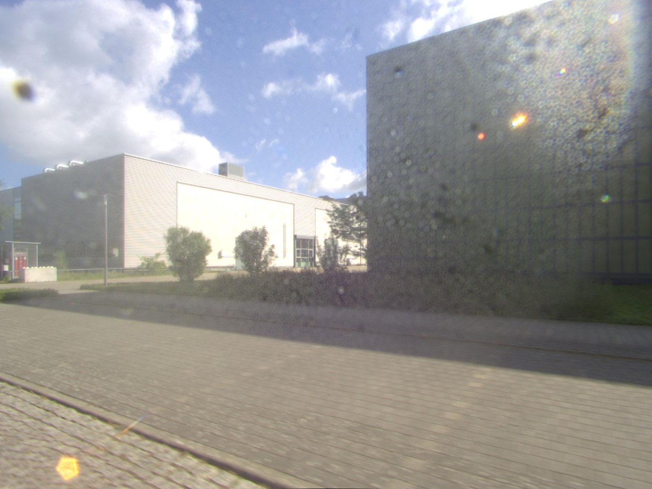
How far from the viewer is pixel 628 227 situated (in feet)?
44.2

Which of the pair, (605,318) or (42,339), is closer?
(42,339)

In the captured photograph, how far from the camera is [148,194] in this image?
102 feet

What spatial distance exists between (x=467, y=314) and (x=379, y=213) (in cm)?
420

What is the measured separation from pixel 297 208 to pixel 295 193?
5.83ft

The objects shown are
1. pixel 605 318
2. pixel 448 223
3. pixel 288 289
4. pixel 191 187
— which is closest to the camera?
pixel 605 318

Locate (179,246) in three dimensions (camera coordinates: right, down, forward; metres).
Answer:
(-7.20, 0.12, 19.60)

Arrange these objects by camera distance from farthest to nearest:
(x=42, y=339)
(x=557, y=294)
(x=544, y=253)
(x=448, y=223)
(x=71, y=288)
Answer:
(x=71, y=288) → (x=448, y=223) → (x=544, y=253) → (x=557, y=294) → (x=42, y=339)

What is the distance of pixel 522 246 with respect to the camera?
15.2m

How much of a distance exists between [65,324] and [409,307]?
8081 mm

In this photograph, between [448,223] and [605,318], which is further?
[448,223]

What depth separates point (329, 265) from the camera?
52.1 feet

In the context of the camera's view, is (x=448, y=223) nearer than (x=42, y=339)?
No

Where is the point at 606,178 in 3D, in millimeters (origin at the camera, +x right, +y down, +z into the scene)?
(9674, -2194, 13848)

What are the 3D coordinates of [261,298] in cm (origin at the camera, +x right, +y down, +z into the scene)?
(-210, 168, 1288)

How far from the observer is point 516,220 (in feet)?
50.3

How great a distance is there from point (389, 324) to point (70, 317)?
25.3 feet

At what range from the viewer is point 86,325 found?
342 inches

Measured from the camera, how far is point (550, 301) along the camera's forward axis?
8.49 meters

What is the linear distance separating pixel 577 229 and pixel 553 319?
7.48 meters

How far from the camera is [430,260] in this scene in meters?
17.1

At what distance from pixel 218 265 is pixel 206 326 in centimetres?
2975

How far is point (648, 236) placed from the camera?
13.2 meters
